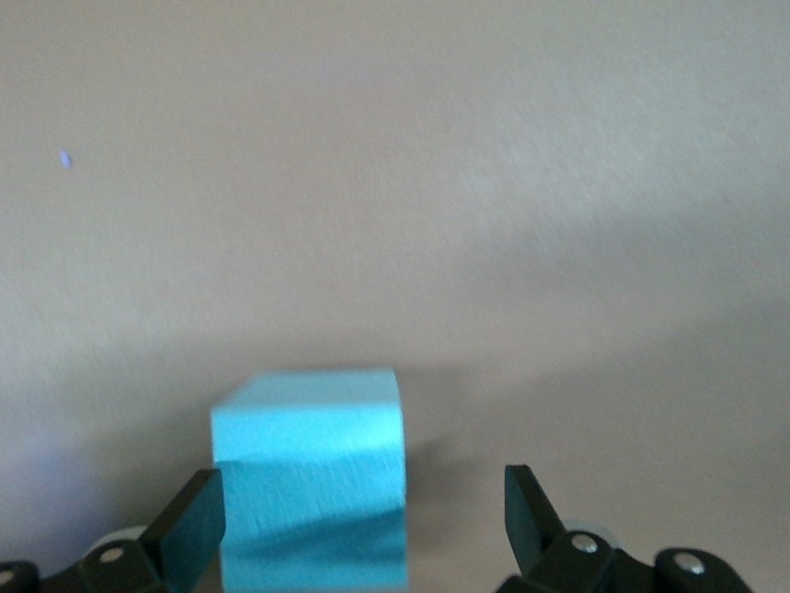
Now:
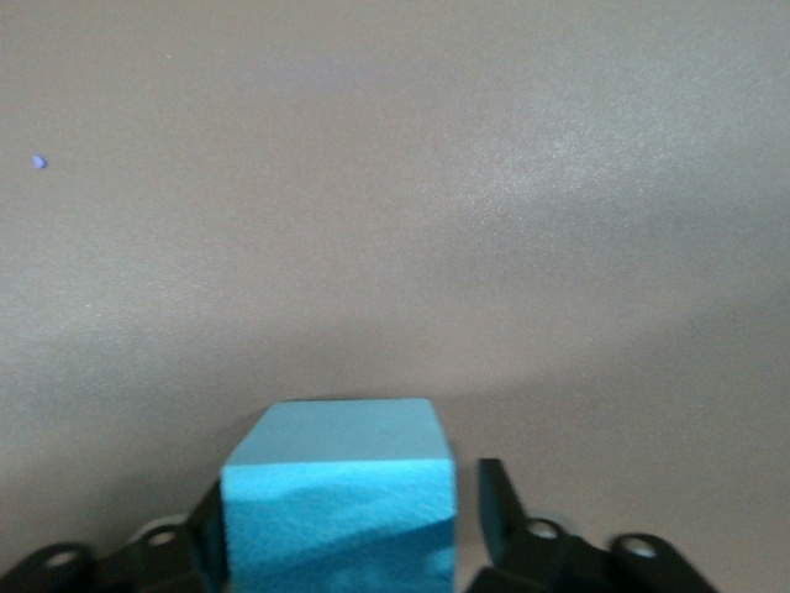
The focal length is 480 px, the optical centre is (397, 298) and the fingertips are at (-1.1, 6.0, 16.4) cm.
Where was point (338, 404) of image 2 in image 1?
[319, 375]
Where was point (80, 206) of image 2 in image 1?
[100, 200]
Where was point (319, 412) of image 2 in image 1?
[301, 381]
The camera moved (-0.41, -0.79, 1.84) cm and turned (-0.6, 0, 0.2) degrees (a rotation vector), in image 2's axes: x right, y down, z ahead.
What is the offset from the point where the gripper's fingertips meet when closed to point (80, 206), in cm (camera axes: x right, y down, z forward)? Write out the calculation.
Match in image 1: (100, 200)
Lens distortion: small
With the camera's turn undone = (100, 200) rotated by (0.6, 0, -0.2) degrees = (99, 196)
Shift in x = 99 − 80 = 19 px
Pixels from centre = 99 − 397 = -298 px
Depth = (focal length × move right − pixels from centre × move ahead) / shift = (480 × (-0.41) − (-298) × 1.84) / 19 = (-196.8 − (-548.32)) / 19 = 351.52 / 19 = 18.5 cm
Right of the camera ≈ -12.4 cm
Down from the camera ≈ -3.6 cm
From the fingertips = (right, down, depth) − fingertips = (-12.4, -3.6, 18.5) − (-1.1, 6.0, 16.4) = (-11.3, -9.6, 2.1) cm
Between the fingers? no
